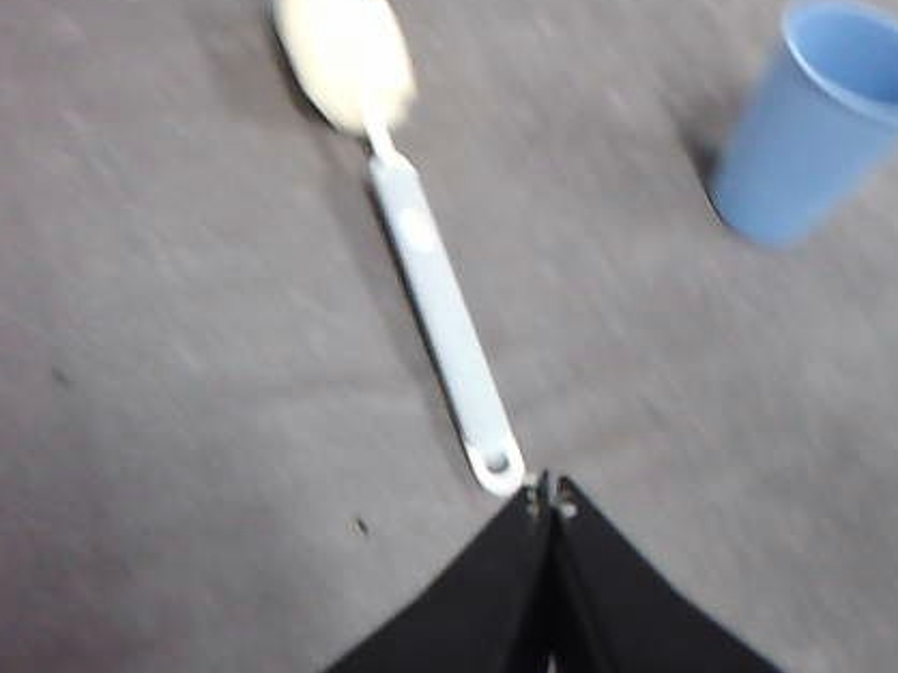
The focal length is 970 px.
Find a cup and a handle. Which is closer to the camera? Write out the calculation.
Cup: at (821, 140), depth: about 44.8 cm
Handle: at (473, 396), depth: about 38.9 cm
Depths: 38.9 < 44.8
Answer: handle
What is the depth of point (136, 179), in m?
0.42
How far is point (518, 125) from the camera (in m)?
0.51
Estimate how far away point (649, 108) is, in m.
0.55
